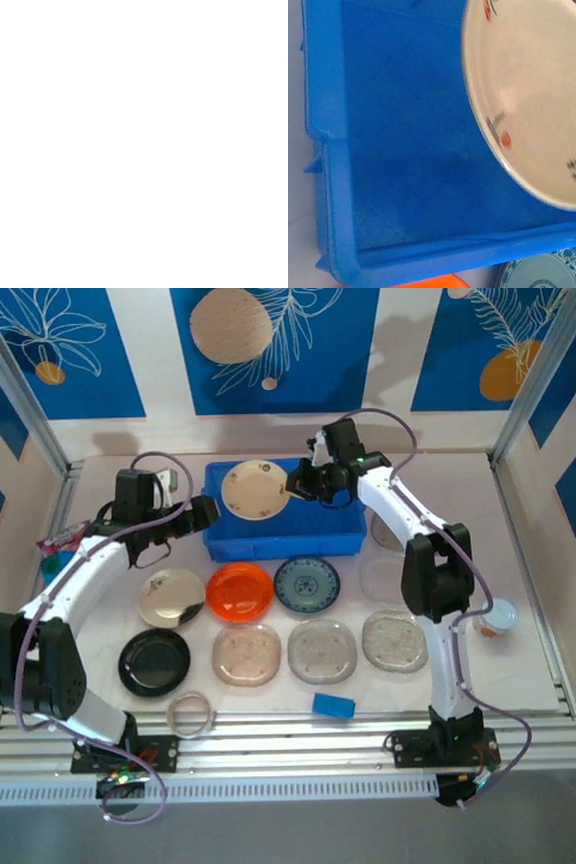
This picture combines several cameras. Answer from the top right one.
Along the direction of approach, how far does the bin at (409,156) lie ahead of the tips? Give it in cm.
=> 19.5 centimeters forward.
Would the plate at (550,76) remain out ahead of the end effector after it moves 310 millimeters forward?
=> no
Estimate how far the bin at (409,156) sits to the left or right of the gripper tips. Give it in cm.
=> It comes to 1.7 centimeters to the left.
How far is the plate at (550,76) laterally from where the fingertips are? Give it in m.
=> 0.074 meters to the right, roughly.
